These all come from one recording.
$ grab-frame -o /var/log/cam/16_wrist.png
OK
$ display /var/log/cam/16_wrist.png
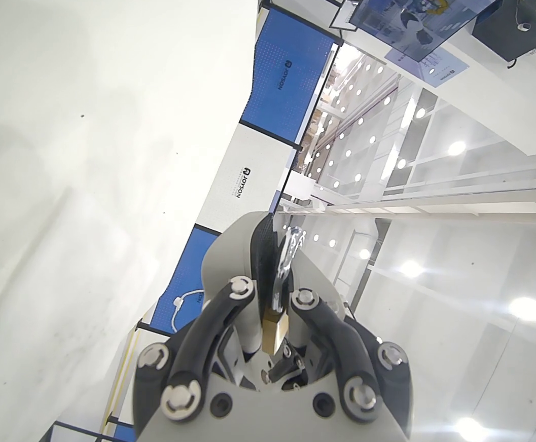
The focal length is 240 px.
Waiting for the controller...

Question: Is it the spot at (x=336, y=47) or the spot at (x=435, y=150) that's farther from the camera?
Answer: spot at (x=435, y=150)

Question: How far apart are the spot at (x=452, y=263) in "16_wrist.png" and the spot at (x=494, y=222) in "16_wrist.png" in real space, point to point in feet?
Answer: 4.9

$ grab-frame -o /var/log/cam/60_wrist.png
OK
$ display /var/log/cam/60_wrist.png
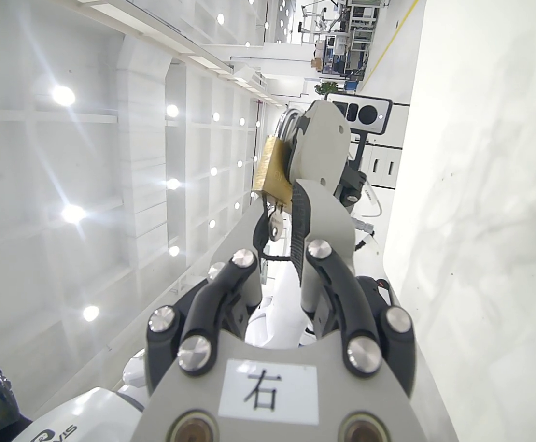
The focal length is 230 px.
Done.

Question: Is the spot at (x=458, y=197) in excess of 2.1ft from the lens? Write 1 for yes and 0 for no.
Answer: 0

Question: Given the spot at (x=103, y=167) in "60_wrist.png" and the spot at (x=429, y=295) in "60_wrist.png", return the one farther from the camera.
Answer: spot at (x=103, y=167) in "60_wrist.png"

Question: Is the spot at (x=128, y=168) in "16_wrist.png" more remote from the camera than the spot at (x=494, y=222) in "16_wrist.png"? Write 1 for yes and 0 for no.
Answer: 0

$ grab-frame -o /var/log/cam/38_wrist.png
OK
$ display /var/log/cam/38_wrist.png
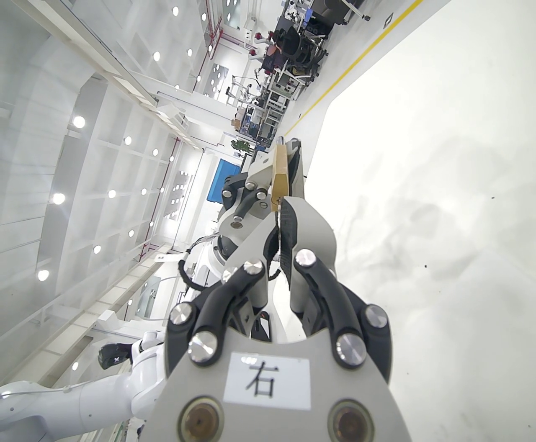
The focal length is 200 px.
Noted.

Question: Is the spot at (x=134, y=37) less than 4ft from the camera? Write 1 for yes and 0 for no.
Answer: 0

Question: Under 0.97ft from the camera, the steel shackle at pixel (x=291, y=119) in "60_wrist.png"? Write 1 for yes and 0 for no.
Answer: 1

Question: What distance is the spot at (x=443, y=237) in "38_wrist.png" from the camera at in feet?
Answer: 0.6

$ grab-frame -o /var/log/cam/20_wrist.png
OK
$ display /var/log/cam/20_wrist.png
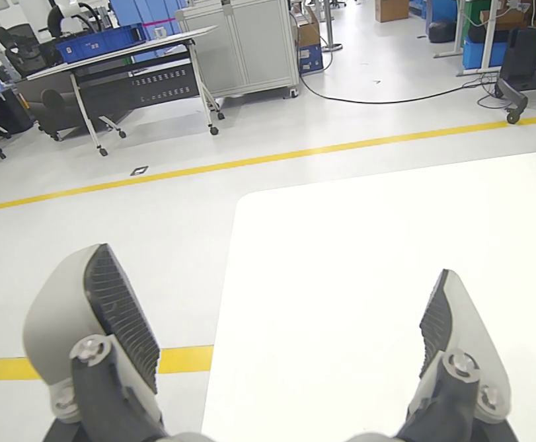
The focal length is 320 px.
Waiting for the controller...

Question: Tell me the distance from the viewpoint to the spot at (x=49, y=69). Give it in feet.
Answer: 9.1

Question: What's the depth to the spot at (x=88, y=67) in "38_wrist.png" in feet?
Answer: 8.6

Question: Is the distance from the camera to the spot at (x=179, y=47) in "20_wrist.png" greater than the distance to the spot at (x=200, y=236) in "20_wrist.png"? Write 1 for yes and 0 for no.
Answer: 1

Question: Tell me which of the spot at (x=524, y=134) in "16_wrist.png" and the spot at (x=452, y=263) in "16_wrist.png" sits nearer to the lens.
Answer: spot at (x=524, y=134) in "16_wrist.png"

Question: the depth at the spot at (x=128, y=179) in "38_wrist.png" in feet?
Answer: 14.7

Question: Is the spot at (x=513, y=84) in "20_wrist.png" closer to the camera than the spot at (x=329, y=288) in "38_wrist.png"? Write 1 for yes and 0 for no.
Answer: 0

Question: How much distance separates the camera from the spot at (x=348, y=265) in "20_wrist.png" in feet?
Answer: 1.2

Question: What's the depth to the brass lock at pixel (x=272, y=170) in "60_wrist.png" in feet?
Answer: 0.4

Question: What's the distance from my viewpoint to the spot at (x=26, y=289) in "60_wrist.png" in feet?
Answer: 7.6

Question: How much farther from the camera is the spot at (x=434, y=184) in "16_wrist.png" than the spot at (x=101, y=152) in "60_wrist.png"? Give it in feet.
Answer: 15.7

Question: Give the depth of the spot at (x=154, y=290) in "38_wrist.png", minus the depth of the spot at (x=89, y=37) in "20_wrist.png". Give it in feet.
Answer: 9.5

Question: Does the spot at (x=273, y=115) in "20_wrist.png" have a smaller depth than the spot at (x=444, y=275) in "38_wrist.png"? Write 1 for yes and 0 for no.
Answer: 0

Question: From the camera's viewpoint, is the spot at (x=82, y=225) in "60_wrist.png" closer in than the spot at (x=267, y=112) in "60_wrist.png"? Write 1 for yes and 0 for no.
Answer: 1

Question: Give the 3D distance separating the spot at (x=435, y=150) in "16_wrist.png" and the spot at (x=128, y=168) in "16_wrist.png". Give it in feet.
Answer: 32.2

